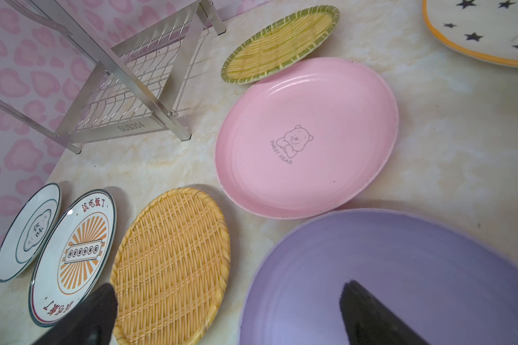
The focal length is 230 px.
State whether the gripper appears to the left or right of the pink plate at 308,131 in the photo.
left
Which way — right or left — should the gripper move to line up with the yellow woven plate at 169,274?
left
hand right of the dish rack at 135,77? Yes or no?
Yes
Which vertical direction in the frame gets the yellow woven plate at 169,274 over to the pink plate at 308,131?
up
